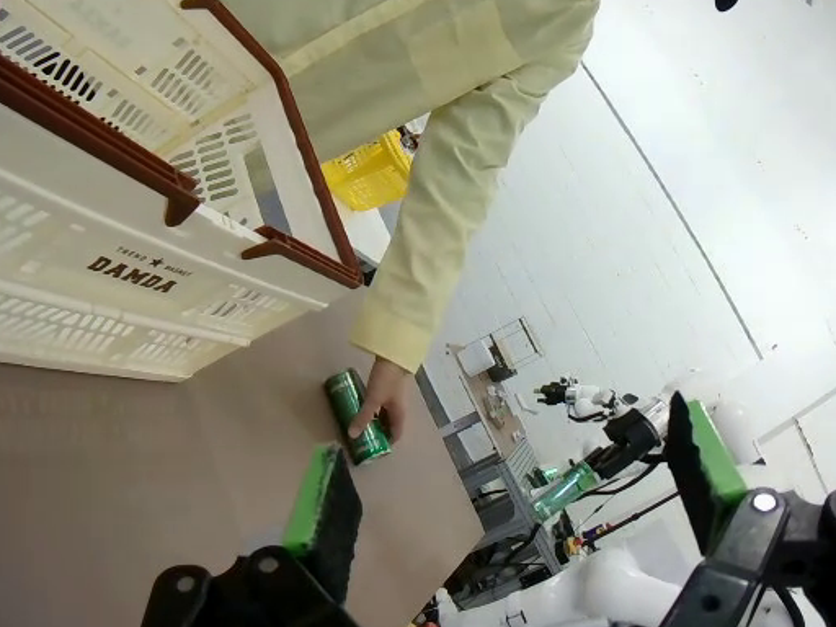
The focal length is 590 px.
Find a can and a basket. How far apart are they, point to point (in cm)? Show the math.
Can: at (345, 389), depth ≈ 79.3 cm
Basket: at (149, 222), depth ≈ 26.3 cm
Gap in the image plane ≈ 18.7 cm
Depth gap = 79.3 − 26.3 = 53.0 cm
Distance = √(gap in the image plane² + depth gap²) = √(18.7² + 53.0²) = 56.2 cm
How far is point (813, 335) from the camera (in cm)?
408.4
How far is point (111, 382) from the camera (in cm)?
40.4
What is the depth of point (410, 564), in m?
0.760
